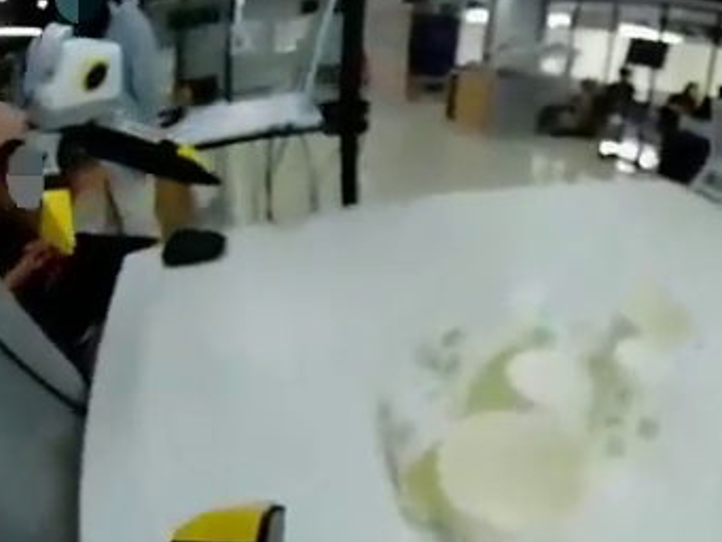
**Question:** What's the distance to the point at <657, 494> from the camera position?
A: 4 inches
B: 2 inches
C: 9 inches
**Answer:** C

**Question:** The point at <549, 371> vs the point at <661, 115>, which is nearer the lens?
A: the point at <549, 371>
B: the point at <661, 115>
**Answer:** A

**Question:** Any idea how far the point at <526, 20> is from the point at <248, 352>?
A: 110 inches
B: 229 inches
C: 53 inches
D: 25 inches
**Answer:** B

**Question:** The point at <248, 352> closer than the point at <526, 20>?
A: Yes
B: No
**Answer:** A

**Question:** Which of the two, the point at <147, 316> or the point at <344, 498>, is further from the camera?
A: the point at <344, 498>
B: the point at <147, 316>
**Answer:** B

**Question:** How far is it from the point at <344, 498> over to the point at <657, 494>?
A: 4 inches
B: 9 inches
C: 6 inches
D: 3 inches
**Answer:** B

